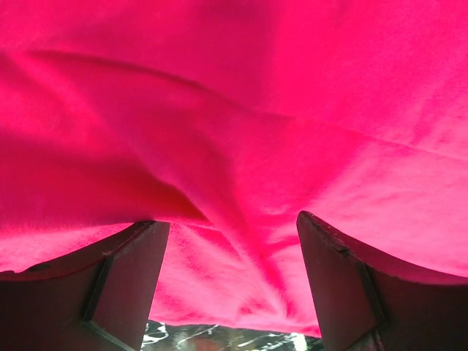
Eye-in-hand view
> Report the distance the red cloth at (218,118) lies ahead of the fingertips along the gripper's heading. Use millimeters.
21 millimeters
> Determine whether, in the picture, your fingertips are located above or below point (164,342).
above
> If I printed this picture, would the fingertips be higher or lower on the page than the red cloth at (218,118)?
lower
